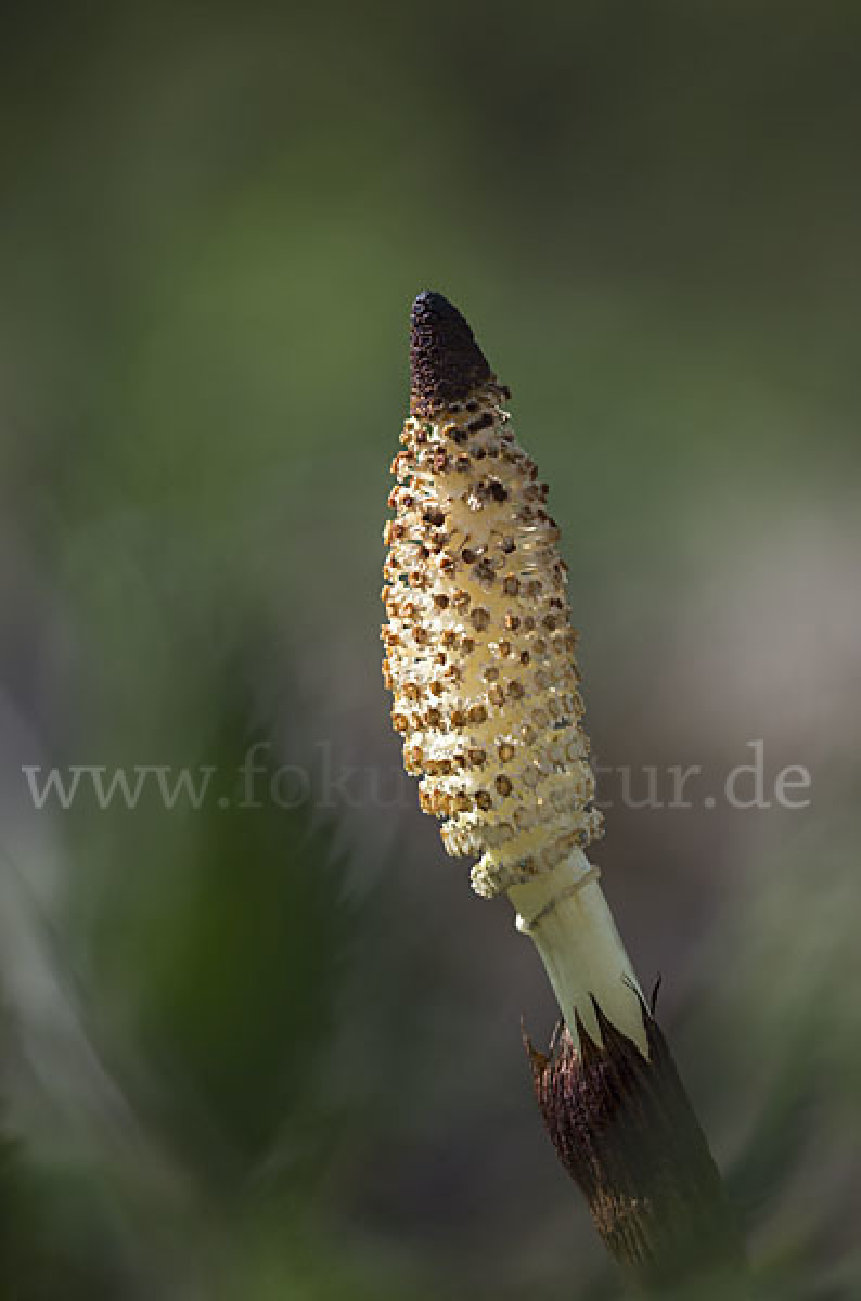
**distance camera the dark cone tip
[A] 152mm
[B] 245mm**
A

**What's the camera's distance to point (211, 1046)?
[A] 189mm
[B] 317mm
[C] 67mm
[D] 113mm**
A

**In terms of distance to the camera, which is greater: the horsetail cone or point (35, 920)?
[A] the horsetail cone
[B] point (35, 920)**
B

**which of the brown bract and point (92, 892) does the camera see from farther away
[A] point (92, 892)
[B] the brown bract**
A

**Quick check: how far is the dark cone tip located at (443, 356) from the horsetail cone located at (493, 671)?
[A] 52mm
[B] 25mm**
B

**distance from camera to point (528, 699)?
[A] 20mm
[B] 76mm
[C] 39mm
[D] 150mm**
D

